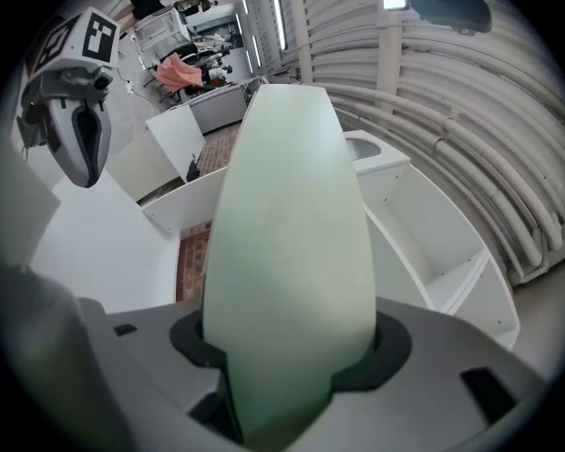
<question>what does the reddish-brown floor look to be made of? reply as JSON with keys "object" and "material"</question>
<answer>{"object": "floor", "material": "brick or brick-look tile"}</answer>
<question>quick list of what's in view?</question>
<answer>A pale green smooth object in the gripper, another gripper with a black-and-white marker, white furniture panels, a sink, ceiling lights and a cluttered area at the back.</answer>
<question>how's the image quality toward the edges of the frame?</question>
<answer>dark corners, fisheye distortion, a bit soft</answer>
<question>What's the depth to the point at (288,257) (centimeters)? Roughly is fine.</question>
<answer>5cm</answer>
